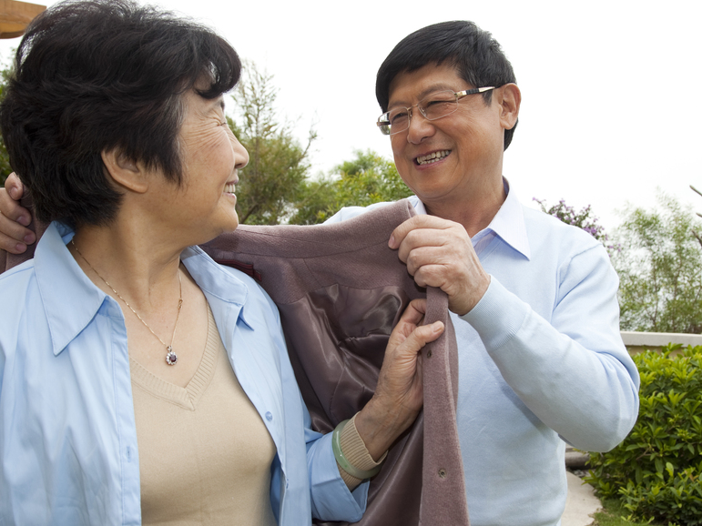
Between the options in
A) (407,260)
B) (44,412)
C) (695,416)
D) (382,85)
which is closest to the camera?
(44,412)

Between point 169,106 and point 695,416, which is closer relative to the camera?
point 169,106

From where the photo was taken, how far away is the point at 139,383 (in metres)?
1.42

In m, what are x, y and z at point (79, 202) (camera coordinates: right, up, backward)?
(-0.63, 0.14, -1.47)

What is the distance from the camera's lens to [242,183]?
14.6 metres

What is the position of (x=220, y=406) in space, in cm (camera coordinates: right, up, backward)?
(-30, -33, -148)

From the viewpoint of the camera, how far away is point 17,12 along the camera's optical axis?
5.01 m

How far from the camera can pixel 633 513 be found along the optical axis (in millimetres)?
5364

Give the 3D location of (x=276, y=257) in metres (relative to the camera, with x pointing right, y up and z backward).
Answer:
(-0.21, 0.02, -1.81)

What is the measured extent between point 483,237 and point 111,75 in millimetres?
1144

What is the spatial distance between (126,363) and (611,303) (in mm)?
1328

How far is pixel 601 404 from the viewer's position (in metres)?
1.54

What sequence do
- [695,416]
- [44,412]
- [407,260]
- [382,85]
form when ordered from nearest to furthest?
[44,412], [407,260], [382,85], [695,416]

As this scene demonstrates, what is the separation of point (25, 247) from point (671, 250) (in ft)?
60.2

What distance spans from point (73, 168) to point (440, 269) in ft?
2.82

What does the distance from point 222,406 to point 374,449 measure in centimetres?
42

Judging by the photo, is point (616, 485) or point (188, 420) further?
point (616, 485)

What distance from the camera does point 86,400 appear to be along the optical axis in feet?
4.22

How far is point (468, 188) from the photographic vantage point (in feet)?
6.80

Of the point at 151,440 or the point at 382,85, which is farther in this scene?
the point at 382,85

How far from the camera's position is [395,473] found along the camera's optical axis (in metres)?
1.64

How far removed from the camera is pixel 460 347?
181 cm

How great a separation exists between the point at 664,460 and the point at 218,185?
5.22 metres
